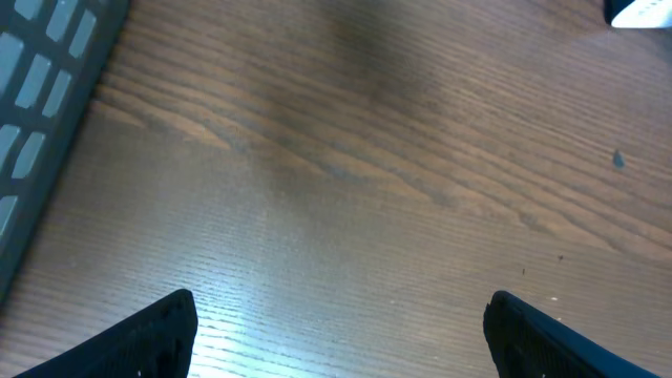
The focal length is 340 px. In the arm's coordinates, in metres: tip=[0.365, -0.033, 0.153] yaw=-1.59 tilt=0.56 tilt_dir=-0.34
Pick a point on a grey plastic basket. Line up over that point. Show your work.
Grey plastic basket: pixel (57, 33)
Going straight down, the gripper lands at: (295, 249)
Error right in the image ~ -0.123 m
Error up in the image ~ 0.114 m
Image right, in the arm's axes = (cos(yaw), sin(yaw)) = (cos(-1.59), sin(-1.59)) = (-0.019, -1.000)
Image up, in the arm's axes = (-sin(yaw), cos(yaw)) = (1.000, -0.019)
Move = error right * image right + error up * image up = -0.123 * (-0.019, -1.000) + 0.114 * (1.000, -0.019) = (0.116, 0.121) m
New position = tip + move = (0.365, -0.033) + (0.116, 0.121) = (0.481, 0.088) m
Length of the move = sqrt(0.116**2 + 0.121**2) = 0.168 m
Lined up before moving (within 0.02 m)? 0.168 >= 0.02, so no
